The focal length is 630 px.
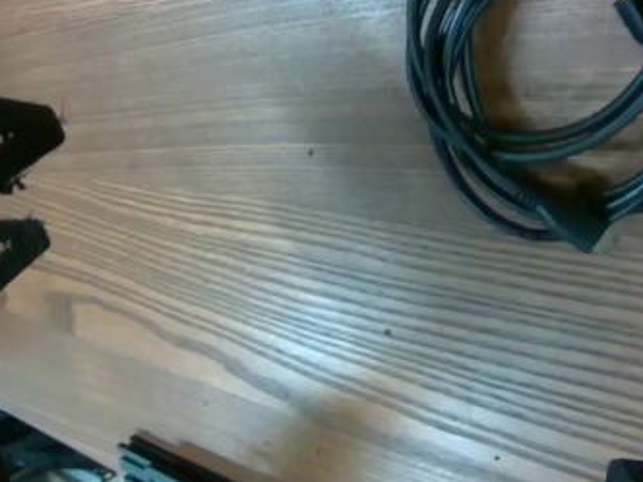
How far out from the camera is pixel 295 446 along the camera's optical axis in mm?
437

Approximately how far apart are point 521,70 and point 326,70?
106mm

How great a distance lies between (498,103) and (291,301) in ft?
0.59

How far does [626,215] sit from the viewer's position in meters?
0.27

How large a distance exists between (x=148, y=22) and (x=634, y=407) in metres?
0.36

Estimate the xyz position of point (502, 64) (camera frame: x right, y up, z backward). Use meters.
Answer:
(0.081, 0.078, -0.283)

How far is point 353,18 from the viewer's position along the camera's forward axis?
0.32 meters

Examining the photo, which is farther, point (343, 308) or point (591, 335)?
point (343, 308)

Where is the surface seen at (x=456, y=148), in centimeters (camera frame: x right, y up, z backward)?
(6.0, 4.1, -28.2)

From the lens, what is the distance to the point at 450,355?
0.34 meters

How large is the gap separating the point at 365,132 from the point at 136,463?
0.37 m

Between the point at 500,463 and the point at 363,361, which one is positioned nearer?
the point at 500,463

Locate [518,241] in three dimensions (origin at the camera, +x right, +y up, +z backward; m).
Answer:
(0.094, 0.000, -0.300)

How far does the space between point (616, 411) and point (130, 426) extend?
1.389 feet

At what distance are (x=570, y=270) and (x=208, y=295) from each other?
0.25 metres

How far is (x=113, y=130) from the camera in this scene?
0.46 m

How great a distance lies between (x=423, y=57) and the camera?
0.918 feet

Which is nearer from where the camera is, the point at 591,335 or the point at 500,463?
the point at 591,335

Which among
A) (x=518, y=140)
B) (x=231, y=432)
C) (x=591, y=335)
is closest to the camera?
(x=518, y=140)

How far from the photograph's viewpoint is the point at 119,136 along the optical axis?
458 mm

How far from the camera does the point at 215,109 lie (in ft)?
1.29

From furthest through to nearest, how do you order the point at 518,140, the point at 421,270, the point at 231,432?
the point at 231,432
the point at 421,270
the point at 518,140

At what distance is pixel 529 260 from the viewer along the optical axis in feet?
0.98
